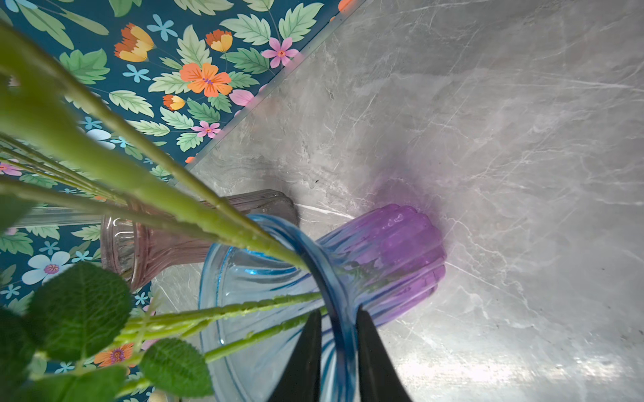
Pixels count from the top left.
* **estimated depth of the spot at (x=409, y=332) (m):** 0.28
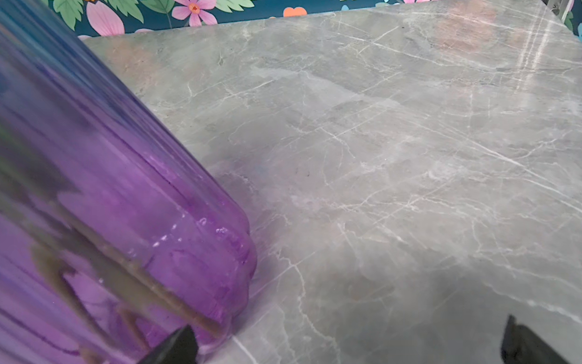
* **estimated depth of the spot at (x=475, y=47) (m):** 0.30
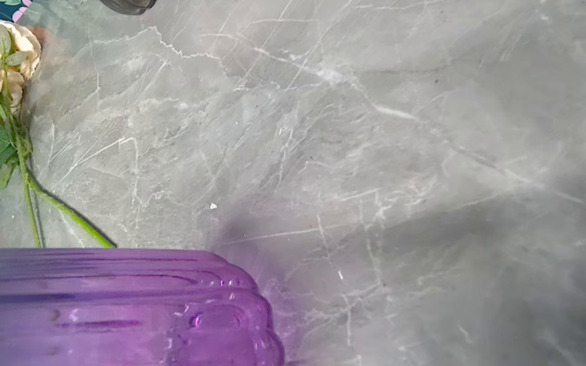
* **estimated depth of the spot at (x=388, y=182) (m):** 0.18
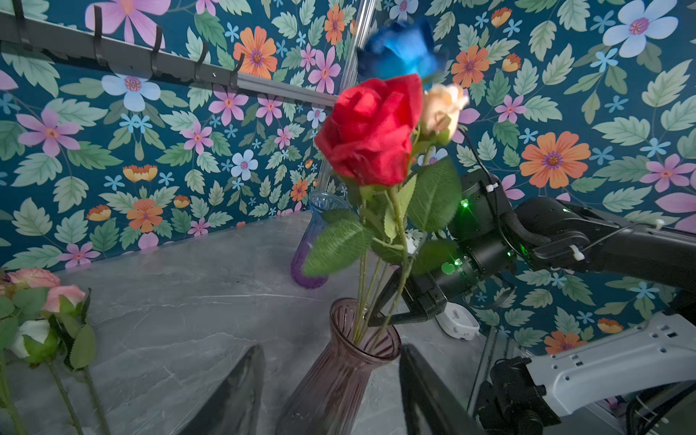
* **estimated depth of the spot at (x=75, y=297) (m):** 0.41
